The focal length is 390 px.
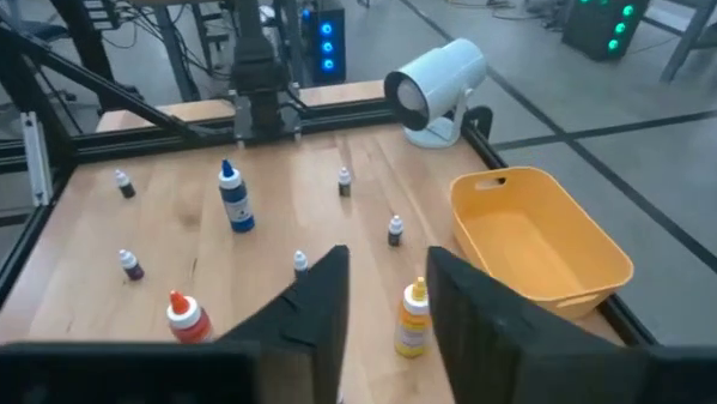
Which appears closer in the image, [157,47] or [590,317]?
[590,317]

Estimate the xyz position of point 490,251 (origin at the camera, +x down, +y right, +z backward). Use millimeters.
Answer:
(67, 179, -529)

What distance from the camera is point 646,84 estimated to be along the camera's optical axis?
107.49 inches

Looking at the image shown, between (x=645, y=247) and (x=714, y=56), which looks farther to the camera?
(x=714, y=56)

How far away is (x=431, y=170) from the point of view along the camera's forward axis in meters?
0.668

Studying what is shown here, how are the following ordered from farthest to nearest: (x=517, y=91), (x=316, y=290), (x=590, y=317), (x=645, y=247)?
(x=517, y=91) > (x=645, y=247) > (x=590, y=317) > (x=316, y=290)

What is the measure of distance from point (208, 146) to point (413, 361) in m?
0.535

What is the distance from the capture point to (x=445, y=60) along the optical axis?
25.19 inches

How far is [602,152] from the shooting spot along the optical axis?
2136 mm

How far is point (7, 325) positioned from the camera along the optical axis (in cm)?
45.2

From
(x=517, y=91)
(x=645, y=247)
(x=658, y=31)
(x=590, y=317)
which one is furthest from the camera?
(x=658, y=31)

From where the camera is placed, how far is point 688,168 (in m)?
2.016

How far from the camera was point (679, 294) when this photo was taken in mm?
1442

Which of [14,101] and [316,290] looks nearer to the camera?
[316,290]

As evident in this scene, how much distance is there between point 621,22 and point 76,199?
3.540 meters

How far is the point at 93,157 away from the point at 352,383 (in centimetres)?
61.4

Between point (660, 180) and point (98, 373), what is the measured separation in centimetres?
245.7

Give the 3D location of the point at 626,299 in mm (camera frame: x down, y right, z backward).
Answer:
(357, 989, -1427)

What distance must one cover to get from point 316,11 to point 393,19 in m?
1.496

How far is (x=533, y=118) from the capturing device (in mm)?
2434

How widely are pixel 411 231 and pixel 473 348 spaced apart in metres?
0.489

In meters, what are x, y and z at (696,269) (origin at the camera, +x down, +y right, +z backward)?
(0.264, 1.331, -1.526)

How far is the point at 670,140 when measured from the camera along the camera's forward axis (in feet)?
7.245
